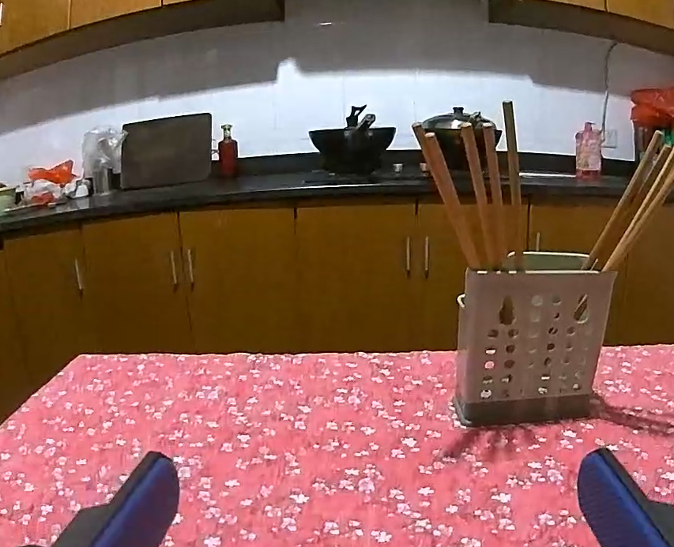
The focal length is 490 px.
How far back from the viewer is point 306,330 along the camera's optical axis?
5.296 feet

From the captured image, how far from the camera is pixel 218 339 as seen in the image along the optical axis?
1.621 meters

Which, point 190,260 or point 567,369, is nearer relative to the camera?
point 567,369

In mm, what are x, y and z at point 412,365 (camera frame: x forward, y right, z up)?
(537, 85, -103)

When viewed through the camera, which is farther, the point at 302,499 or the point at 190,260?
the point at 190,260

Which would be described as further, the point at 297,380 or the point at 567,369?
the point at 297,380

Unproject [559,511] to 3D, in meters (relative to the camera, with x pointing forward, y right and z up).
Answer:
(0.283, 0.154, -0.165)

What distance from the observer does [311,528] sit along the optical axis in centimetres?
29.2

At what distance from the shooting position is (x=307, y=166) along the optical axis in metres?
2.044

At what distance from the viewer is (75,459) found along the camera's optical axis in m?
0.364

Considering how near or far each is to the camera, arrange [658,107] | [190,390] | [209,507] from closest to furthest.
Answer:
[209,507] → [190,390] → [658,107]

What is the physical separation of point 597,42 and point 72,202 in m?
2.448

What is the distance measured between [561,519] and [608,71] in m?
2.315

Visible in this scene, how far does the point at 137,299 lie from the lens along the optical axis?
1.584 metres

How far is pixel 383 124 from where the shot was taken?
200.8 centimetres

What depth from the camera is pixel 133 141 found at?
1961 mm

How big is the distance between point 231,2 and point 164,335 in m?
1.263

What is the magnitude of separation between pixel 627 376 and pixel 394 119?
1717 mm

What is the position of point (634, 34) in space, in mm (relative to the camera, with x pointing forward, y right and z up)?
(1718, 1314, 1143)

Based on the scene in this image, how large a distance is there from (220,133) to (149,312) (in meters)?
0.859

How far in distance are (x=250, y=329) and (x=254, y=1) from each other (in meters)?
1.239

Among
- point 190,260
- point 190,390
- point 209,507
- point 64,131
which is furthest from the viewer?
point 64,131

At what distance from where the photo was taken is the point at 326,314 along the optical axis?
63.11 inches
